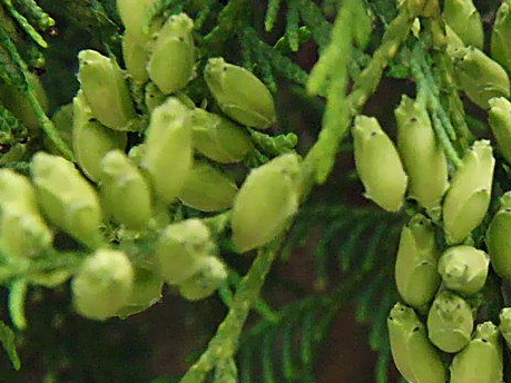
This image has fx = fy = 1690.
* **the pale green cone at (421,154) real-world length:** 1.1 centimeters
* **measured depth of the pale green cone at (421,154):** 15.9 centimeters
